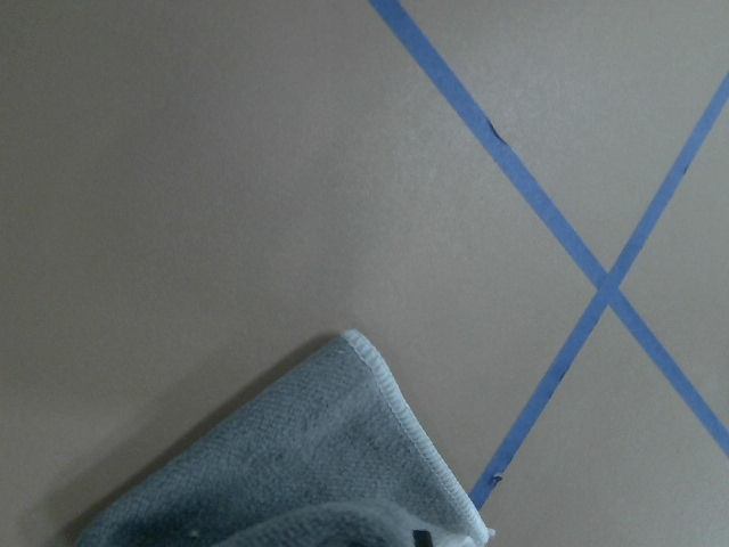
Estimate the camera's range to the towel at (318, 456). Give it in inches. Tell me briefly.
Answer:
The depth is 7.4 inches.
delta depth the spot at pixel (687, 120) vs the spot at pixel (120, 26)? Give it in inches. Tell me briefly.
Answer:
I'd say 4.6 inches.
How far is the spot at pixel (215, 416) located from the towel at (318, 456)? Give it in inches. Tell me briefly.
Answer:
My estimate is 1.5 inches.
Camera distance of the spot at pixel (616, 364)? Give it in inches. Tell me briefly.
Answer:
Close to 10.3 inches.
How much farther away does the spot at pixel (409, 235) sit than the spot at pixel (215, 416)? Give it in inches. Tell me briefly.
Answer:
Roughly 1.2 inches farther from the camera.
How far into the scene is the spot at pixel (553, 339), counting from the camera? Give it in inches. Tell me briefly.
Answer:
9.6 inches from the camera.
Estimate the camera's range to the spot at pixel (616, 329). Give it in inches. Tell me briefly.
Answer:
About 10.3 inches from the camera.
